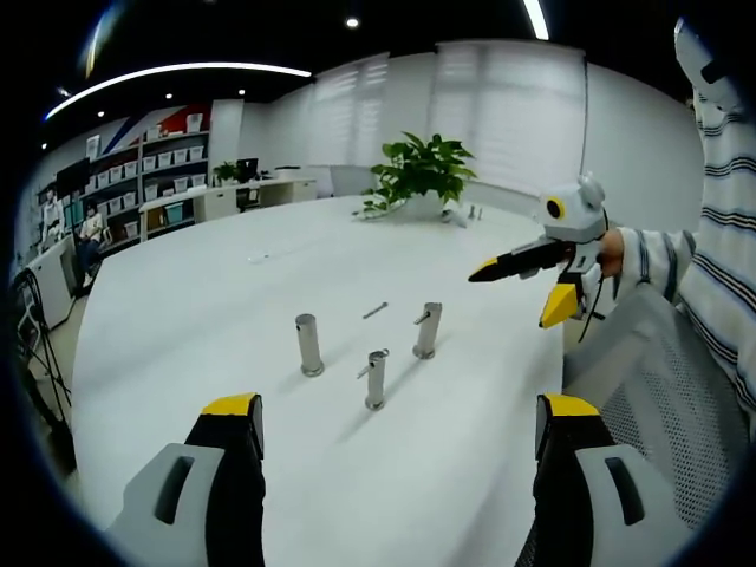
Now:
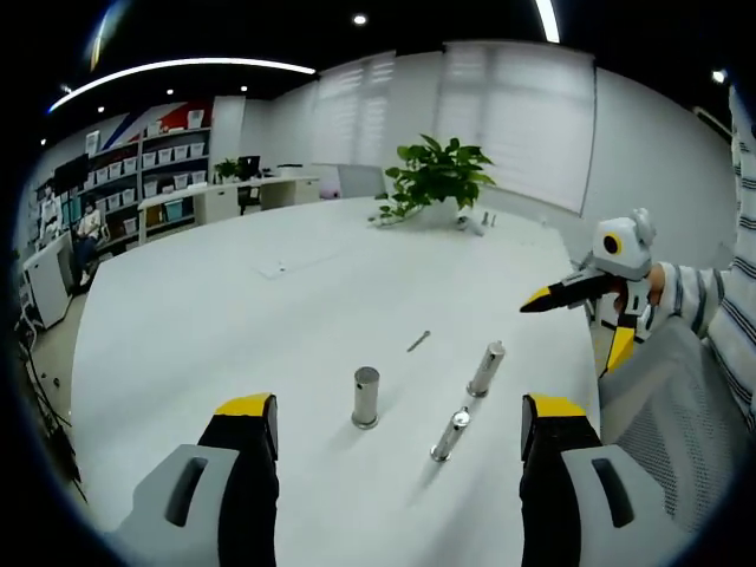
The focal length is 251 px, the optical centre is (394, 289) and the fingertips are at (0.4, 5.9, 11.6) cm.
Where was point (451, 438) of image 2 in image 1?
[374, 380]
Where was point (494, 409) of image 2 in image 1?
[438, 368]
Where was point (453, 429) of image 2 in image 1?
[369, 367]
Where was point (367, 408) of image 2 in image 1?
[310, 353]
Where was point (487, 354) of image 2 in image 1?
[424, 313]
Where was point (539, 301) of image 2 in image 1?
[486, 270]
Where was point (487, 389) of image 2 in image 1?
[432, 350]
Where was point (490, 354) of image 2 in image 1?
[426, 313]
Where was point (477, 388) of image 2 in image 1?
[422, 349]
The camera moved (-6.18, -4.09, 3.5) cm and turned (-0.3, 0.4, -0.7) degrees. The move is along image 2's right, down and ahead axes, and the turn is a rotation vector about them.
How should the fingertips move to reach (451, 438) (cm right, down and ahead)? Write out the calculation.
In image 1: (374, 380)
Lens distortion: too large to triangulate
Estimated depth ~ 16.2 cm
Right of the camera ~ 4.3 cm
Down from the camera ~ 11.3 cm
Offset = (right, down, depth) - fingertips = (4.3, 11.3, 16.2) - (0.4, 5.9, 11.6) = (3.9, 5.4, 4.6) cm
Is that point where the fingertips would close? no
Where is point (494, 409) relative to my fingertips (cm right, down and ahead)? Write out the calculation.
In image 1: (438, 368)
Lens distortion: too large to triangulate
Estimated depth ~ 23.5 cm
Right of the camera ~ 10.8 cm
Down from the camera ~ 13.0 cm
Offset = (right, down, depth) - fingertips = (10.8, 13.0, 23.5) - (0.4, 5.9, 11.6) = (10.4, 7.1, 11.9) cm
Is that point where the fingertips would close? no
